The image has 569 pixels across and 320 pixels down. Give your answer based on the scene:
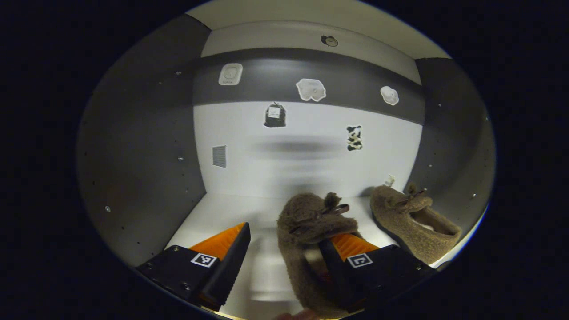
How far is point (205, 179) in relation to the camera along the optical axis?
0.265 m

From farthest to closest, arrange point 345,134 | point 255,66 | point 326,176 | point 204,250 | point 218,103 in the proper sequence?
point 326,176
point 345,134
point 218,103
point 255,66
point 204,250

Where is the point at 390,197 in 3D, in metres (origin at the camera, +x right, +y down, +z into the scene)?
(0.169, 0.062, 0.175)

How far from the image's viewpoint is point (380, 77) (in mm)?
173

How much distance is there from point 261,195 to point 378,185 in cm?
26.9

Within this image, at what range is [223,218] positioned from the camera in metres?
0.217

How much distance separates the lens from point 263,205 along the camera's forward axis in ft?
0.875

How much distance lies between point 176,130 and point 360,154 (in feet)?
1.064

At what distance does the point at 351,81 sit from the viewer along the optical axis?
0.184 meters

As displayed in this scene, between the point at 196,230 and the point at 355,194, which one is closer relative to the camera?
the point at 196,230

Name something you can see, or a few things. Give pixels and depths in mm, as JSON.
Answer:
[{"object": "white shelf", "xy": [222, 214], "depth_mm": 227}]

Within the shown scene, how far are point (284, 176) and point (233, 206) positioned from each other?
0.397 ft

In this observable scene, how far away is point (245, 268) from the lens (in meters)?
0.125

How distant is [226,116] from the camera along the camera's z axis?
0.691ft

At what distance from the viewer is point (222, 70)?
172 mm

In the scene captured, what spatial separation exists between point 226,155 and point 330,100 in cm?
20.9

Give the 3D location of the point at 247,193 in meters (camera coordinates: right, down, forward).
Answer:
(-0.075, 0.070, 0.279)

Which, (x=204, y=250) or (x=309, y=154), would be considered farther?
(x=309, y=154)
